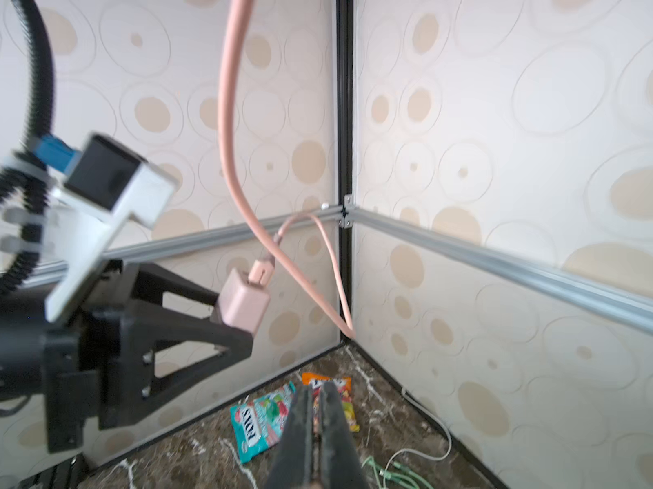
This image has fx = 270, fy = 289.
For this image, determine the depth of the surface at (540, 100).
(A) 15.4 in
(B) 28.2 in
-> (A)
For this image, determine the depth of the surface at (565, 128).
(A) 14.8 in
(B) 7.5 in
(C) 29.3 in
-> (A)
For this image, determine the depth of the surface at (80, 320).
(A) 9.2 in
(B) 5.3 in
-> (B)
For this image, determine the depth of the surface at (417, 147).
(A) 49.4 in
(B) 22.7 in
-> (B)
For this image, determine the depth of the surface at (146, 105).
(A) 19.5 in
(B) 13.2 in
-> (A)
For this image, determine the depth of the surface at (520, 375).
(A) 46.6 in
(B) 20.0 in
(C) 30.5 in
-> (B)
